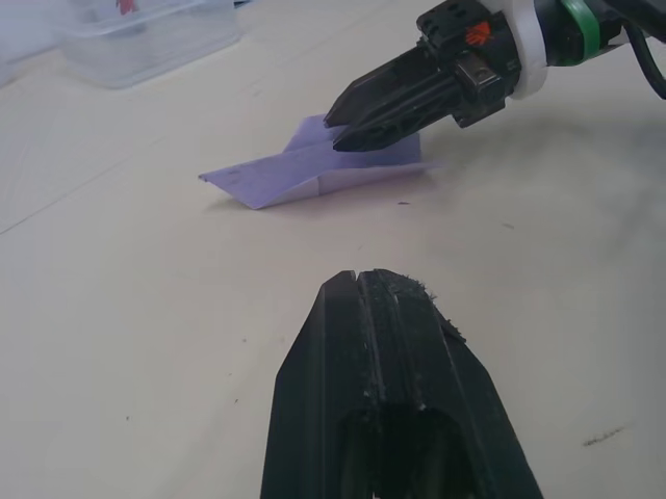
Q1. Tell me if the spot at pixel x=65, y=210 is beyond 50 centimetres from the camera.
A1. no

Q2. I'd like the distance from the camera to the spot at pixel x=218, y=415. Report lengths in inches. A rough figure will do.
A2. 7 inches

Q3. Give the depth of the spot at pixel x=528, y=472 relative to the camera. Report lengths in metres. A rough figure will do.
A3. 0.06 metres

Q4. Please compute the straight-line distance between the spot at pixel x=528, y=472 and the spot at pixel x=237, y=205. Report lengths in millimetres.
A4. 249 millimetres

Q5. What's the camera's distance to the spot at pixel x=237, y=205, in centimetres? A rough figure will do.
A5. 28 centimetres

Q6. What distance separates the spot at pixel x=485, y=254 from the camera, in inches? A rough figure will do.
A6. 8 inches

